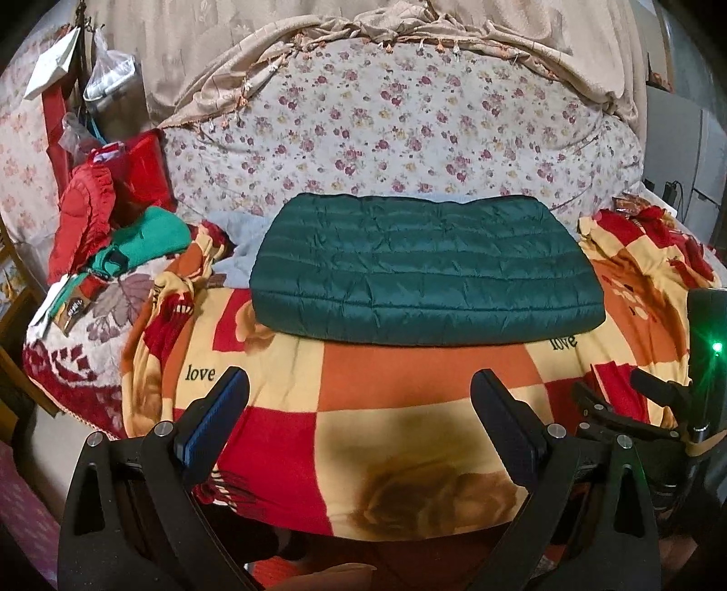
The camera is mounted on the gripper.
Query: Please verify whether the lens is less than 20 inches from pixel column 475, row 511.
Result: yep
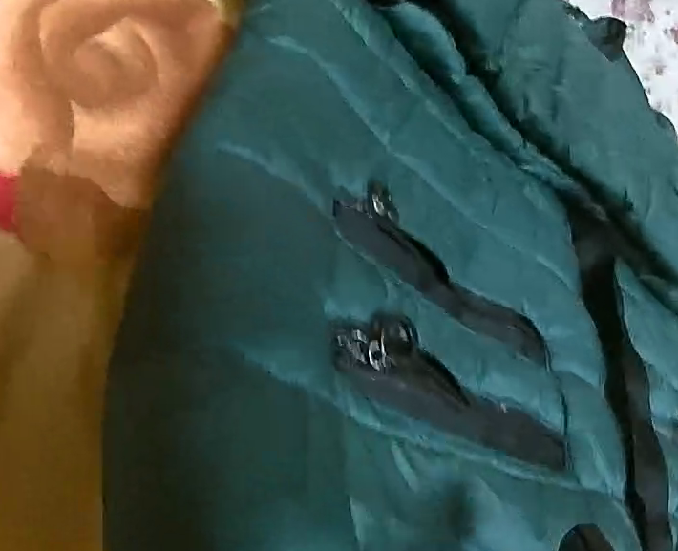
Query: Please verify whether the lens is less than 8 inches from pixel column 267, row 45.
Result: yep
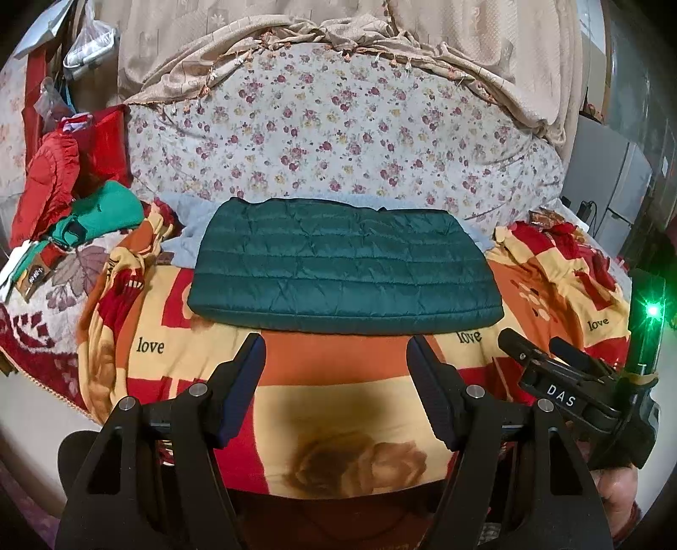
Query: Please verify whether the lens is less than 50 inches from pixel column 354, row 186.
Result: yep
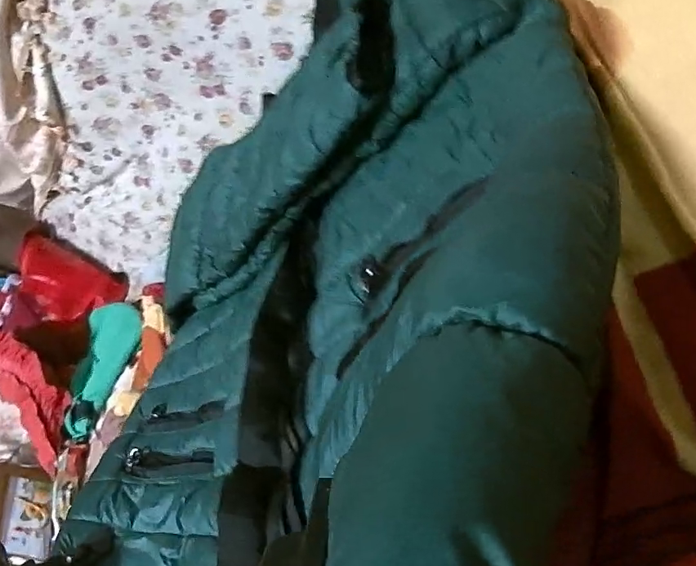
Query: Please verify whether the lens is less than 10 inches from pixel column 653, row 225.
Result: yep
